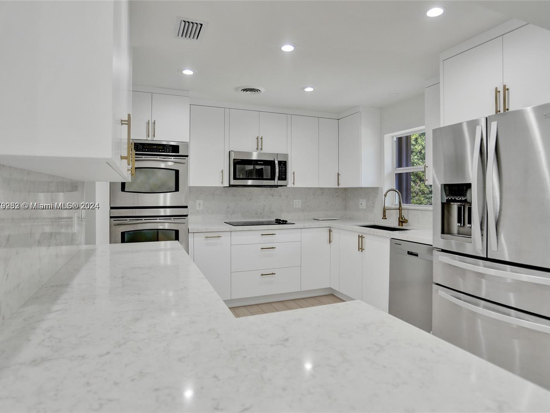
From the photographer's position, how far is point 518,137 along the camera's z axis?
71.4 inches

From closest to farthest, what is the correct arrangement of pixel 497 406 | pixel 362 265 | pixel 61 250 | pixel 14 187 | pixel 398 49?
pixel 497 406
pixel 14 187
pixel 61 250
pixel 398 49
pixel 362 265

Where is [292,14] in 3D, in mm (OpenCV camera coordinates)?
(101, -1120, 1998)

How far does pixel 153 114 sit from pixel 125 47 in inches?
77.8

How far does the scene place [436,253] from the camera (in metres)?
2.37

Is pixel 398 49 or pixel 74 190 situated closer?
pixel 74 190

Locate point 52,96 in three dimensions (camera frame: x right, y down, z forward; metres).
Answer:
(-0.48, -0.24, 0.76)

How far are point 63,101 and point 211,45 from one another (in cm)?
189

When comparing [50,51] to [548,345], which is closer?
[50,51]

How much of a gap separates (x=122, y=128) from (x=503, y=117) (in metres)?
1.95

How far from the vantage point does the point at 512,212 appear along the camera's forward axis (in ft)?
6.05

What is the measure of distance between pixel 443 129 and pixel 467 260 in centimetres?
88

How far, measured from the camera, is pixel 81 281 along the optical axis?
4.62ft

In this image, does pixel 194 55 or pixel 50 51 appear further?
pixel 194 55

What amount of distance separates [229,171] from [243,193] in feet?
1.71

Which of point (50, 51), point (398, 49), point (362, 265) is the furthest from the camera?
point (362, 265)

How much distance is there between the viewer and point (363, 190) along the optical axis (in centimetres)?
439

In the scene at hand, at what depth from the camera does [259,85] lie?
10.7 ft

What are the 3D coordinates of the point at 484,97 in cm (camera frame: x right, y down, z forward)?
(133, -69, 214)

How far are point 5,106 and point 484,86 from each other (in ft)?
7.94

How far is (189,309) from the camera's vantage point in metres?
1.05

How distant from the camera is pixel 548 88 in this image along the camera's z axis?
181cm

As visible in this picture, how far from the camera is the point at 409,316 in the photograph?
111 inches
